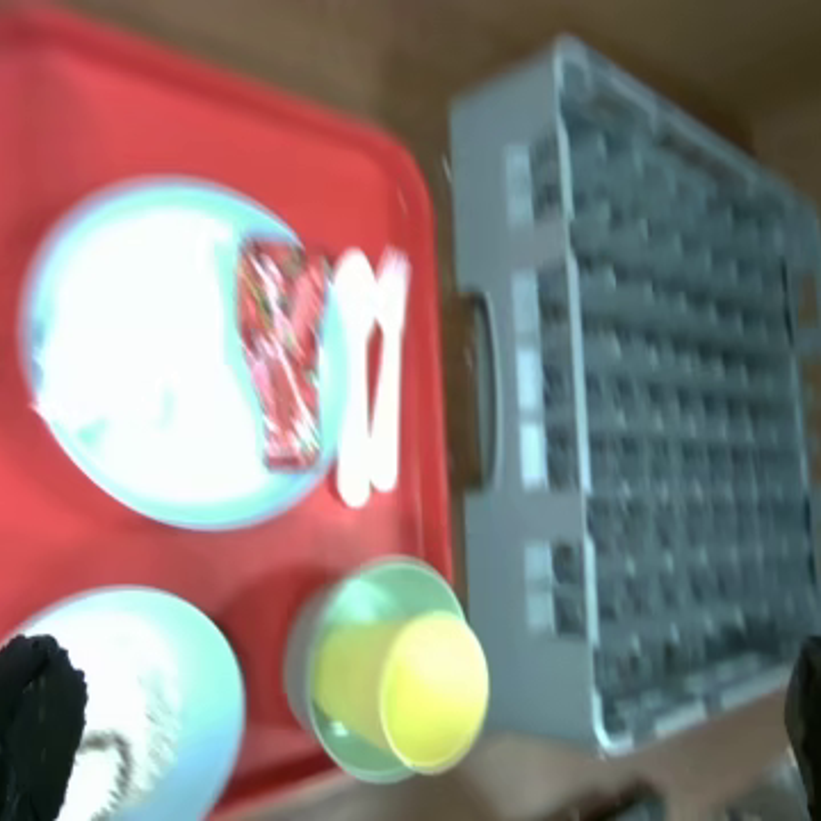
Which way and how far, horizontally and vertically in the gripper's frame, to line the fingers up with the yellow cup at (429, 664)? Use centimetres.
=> left 0.3, down 24.6
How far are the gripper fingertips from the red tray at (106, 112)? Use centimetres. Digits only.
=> 39.4
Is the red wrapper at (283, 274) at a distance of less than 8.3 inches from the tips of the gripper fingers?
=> No
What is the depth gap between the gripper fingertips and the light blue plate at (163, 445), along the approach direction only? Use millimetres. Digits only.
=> 268
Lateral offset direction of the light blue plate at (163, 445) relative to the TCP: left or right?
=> left
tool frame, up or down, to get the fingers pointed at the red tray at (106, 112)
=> up
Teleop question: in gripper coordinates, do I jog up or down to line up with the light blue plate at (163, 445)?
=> down
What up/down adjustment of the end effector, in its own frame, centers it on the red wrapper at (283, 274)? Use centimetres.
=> down 4.6
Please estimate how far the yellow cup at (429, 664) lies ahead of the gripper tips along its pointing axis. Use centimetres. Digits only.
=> 24.8
